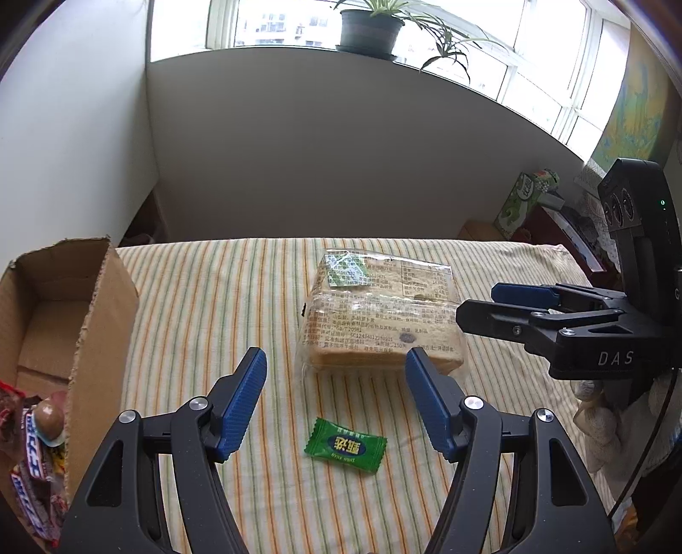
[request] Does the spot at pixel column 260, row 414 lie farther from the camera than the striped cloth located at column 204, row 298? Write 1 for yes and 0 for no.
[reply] 0
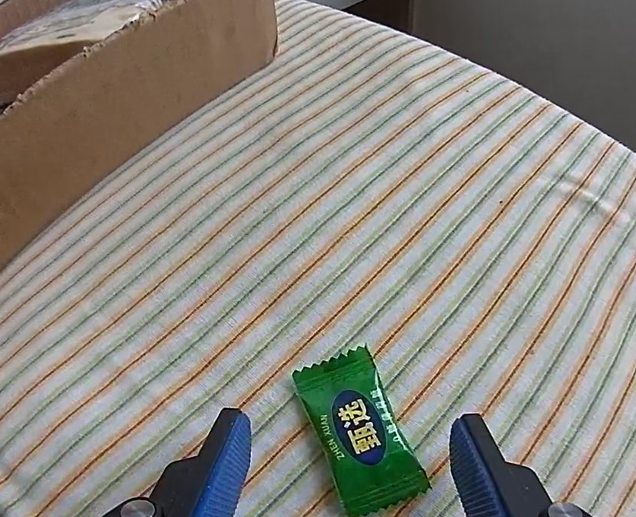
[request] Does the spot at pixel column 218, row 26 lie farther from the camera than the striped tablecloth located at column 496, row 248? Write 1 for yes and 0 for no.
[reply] 1
